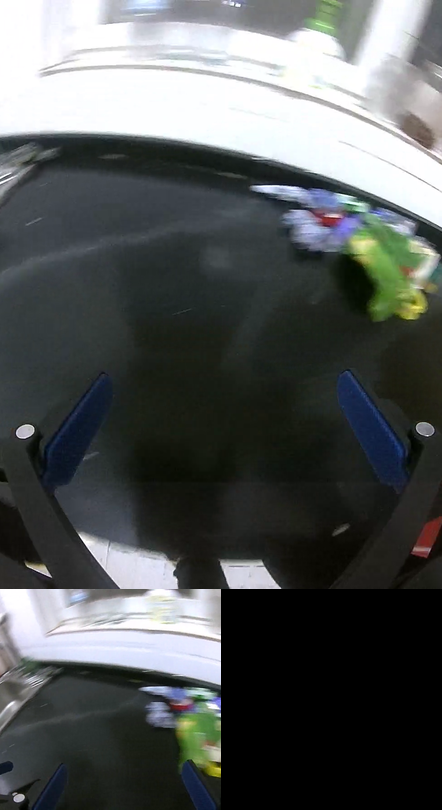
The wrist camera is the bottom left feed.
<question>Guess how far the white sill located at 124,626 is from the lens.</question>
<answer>17.3 in</answer>
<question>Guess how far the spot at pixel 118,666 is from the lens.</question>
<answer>21.0 in</answer>
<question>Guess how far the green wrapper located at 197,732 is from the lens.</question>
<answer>11.1 in</answer>
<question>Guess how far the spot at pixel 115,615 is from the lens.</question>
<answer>18.6 in</answer>
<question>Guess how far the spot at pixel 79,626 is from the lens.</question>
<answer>21.5 in</answer>
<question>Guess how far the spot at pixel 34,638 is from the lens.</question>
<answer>26.1 in</answer>
